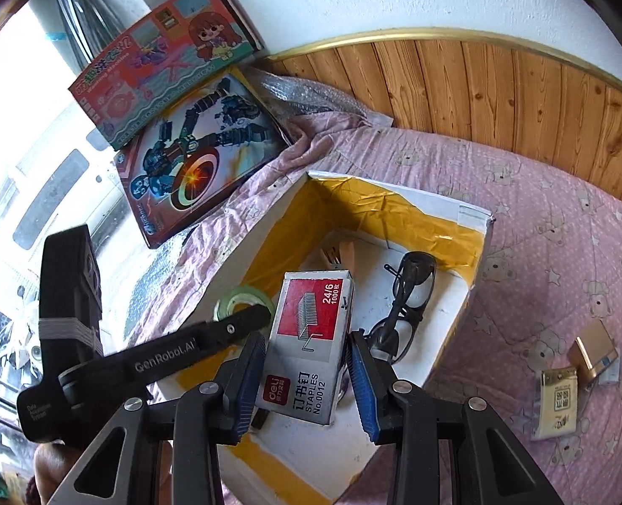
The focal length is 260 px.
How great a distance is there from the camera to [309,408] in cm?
9.4

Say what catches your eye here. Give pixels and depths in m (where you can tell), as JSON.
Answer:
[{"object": "box", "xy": [437, 329], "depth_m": 0.256}, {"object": "pink quilt", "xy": [537, 222]}, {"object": "wood-panelled wall", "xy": [494, 83]}]

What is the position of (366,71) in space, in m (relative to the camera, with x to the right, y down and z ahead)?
(0.120, -0.391, 0.451)

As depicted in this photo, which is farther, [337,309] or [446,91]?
[446,91]

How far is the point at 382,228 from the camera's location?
1.039 ft

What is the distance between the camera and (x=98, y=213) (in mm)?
3130

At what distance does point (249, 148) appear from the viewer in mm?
547

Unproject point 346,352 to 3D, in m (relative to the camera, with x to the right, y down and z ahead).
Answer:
(0.016, 0.045, 0.111)

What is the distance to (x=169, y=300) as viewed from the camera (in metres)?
0.452

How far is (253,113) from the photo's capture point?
0.542 m

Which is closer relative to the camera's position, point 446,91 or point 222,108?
point 446,91

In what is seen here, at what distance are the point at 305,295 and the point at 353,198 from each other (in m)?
0.206

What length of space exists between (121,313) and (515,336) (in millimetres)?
760

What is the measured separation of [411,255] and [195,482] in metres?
0.305

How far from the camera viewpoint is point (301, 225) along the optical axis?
13.25 inches

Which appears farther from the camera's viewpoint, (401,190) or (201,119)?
(201,119)

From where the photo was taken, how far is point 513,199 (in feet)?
1.010

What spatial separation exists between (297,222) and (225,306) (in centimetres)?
16.8
